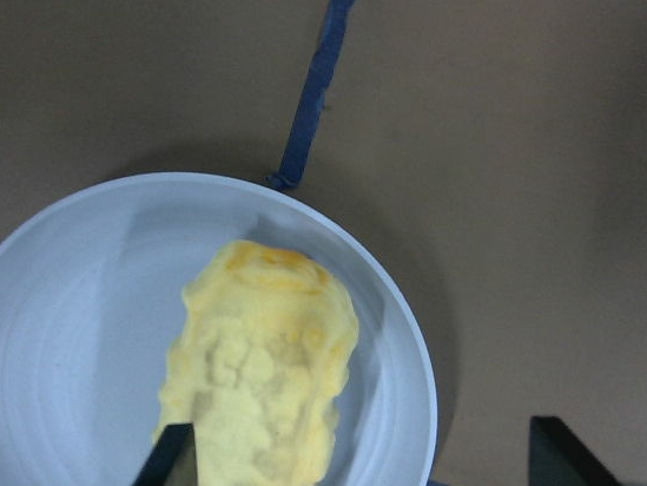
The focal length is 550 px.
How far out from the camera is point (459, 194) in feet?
0.751

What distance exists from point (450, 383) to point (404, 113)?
119mm

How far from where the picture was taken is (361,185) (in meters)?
0.229

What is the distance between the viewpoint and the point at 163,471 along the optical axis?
12.0 cm

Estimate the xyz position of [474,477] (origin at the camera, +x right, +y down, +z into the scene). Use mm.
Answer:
(68, 106, 250)

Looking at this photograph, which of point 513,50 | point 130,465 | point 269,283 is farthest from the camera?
point 130,465

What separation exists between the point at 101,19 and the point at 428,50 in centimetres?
13.2

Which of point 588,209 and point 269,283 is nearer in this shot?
point 269,283

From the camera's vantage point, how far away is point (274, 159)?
22.8cm

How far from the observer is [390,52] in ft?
0.721

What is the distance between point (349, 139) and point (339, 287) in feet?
0.203

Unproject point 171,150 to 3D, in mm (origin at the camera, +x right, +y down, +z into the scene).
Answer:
(-63, -39, 227)

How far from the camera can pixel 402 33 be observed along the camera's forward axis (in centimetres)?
21.8

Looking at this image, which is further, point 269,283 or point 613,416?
point 613,416

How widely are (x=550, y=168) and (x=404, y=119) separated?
0.209 ft

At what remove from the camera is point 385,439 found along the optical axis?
23.4 cm

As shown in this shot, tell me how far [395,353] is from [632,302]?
0.347ft

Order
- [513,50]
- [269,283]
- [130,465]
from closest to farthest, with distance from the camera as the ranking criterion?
[269,283] < [513,50] < [130,465]

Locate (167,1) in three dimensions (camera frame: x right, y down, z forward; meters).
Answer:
(-0.062, -0.097, 0.218)

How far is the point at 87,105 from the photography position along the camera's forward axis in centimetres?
22.5

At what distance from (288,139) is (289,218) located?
3.7cm

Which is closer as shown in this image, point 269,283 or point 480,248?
point 269,283

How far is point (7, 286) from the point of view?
0.711 feet
